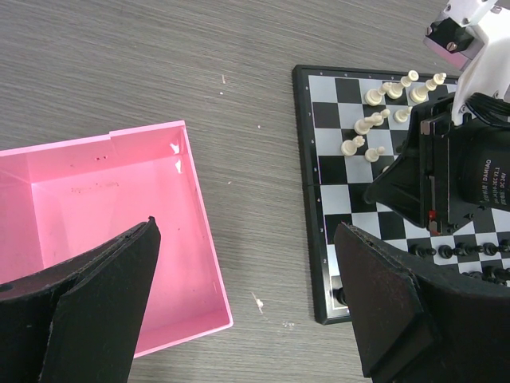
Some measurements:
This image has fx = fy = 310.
If the white pawn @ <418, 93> were picked up and set down at the board @ <328, 93>, it would have traveled across the image to the left.
Moving the pink box @ <72, 195> over to the white pawn requires a horizontal shift in the frame to the right.
The way the white pawn must go, vertically in the frame, to land at the pink box @ <72, 195> is down.
Vertical direction of the board @ <328, 93> from the pink box @ <72, 195> in the frame: up
